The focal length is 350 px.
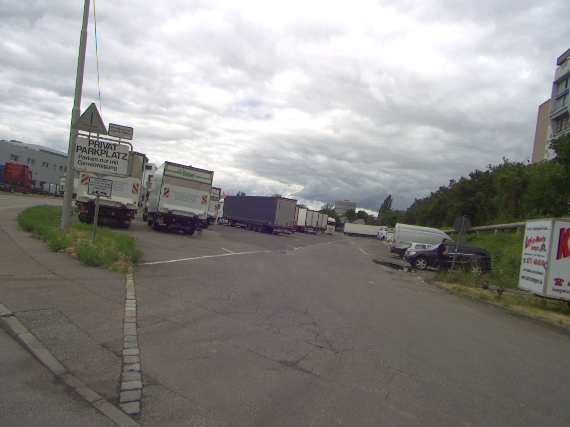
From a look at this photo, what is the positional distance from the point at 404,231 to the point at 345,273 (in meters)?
17.6

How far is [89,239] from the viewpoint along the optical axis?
31.4 feet

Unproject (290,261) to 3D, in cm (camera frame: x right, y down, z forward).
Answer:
(21, 180, 1375)

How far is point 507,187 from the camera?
42733mm

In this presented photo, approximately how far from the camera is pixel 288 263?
12667 millimetres

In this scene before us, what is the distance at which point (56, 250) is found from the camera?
26.2ft

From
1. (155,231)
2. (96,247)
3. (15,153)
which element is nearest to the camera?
(96,247)

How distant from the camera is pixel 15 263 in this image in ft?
21.4

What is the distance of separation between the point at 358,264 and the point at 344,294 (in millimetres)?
10341

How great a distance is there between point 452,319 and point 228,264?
5753mm

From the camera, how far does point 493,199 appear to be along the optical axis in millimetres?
45789

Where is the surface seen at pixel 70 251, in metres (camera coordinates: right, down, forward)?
(-5.06, 0.85, 8.03)

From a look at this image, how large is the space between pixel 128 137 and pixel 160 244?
428 cm

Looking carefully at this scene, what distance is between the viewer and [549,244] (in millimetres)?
9198

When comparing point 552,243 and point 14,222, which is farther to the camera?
point 14,222

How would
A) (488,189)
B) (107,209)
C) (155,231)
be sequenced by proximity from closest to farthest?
(107,209), (155,231), (488,189)

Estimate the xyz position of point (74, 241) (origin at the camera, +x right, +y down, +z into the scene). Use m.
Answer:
(-5.52, 0.71, 8.95)

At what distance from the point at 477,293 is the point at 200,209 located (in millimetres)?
13151

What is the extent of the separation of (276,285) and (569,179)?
23422 millimetres

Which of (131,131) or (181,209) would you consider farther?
(181,209)

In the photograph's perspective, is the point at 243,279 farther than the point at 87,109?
No

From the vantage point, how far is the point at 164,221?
19.6 metres

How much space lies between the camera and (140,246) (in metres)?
11.0
